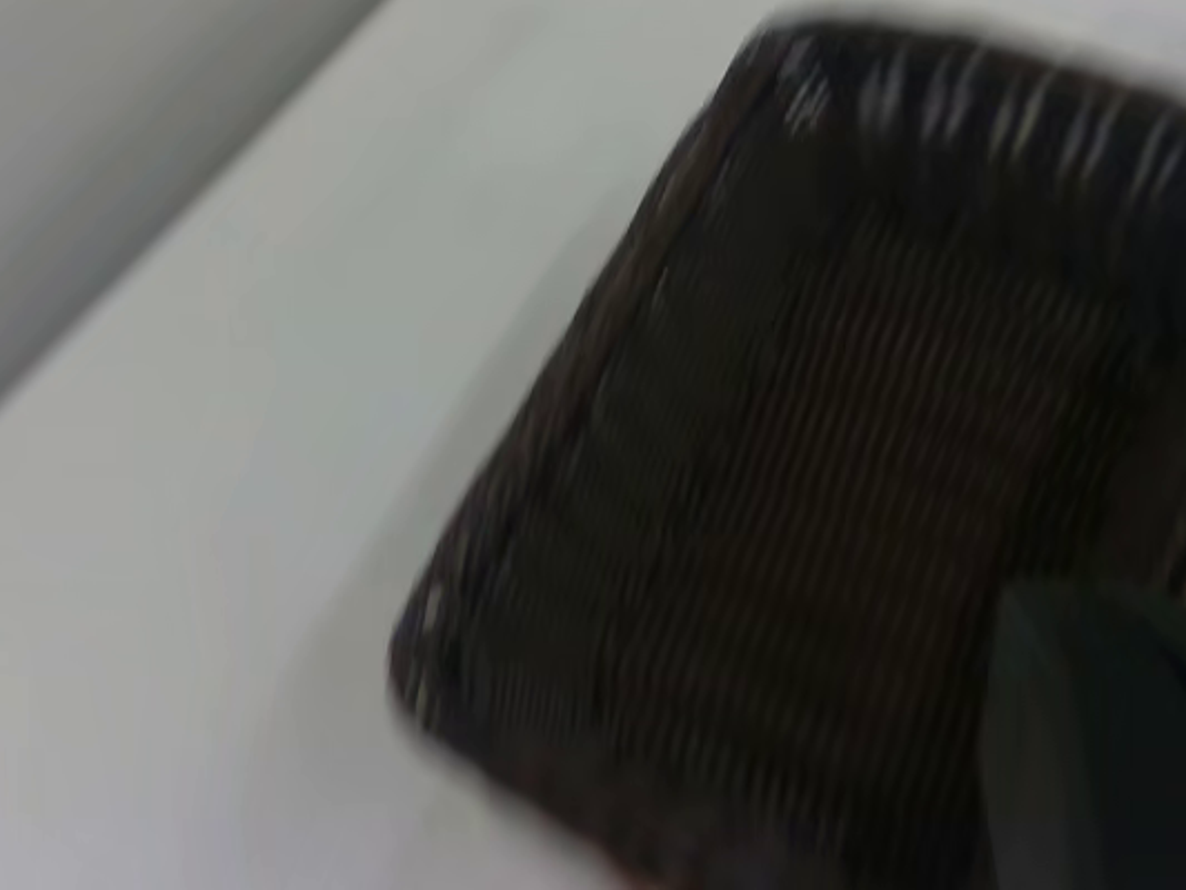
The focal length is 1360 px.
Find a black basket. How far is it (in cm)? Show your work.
Location: (851, 490)
Edges: (591, 286), (1069, 572)
Size in pixels = √((1069 - 591)² + (572 - 286)²) = 557 px
Actual size ≈ 21.2 cm
Depth = focal length × actual size / size in pixels = 1360 × 21.2 / 557 = 51.8 cm
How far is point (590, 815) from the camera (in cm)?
40.1
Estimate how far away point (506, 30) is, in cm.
73.0
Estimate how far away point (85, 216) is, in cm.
72.4
